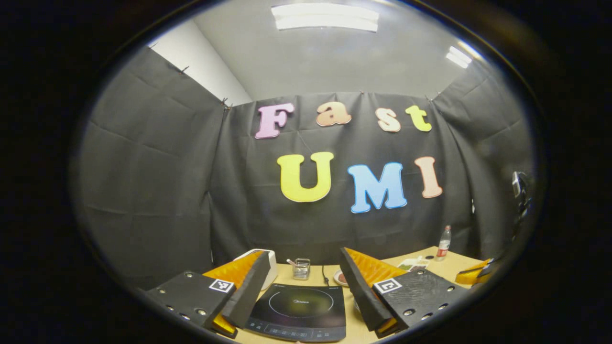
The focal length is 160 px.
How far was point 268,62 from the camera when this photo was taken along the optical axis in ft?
5.481

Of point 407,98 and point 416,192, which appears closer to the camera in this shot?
point 416,192

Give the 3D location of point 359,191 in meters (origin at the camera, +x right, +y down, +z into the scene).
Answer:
(0.325, 0.114, 0.883)

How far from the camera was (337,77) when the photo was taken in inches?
77.42

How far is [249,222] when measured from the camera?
0.897 meters

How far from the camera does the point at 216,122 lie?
3.669 ft

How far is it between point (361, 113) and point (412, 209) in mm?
866

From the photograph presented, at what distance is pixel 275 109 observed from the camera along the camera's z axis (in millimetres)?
1154

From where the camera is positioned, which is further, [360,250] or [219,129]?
[219,129]

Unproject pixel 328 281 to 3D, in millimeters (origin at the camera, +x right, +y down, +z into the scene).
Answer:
(105, 574, 559)

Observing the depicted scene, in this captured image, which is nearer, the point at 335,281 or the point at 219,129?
the point at 335,281

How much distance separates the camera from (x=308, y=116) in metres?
1.084

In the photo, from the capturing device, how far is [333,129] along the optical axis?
3.337 feet

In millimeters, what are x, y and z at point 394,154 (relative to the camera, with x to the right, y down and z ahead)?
(604, -165, 918)

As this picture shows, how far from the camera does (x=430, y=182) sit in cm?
83.0

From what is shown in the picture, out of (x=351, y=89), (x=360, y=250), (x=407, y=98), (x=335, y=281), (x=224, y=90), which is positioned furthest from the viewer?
(x=351, y=89)

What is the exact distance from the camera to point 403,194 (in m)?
0.853

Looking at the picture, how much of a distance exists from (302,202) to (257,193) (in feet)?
0.972

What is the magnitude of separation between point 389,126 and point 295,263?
1197mm

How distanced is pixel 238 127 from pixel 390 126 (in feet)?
3.936

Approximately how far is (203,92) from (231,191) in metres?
1.049

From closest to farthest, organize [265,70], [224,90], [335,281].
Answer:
1. [335,281]
2. [224,90]
3. [265,70]

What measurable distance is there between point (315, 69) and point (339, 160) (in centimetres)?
198.4
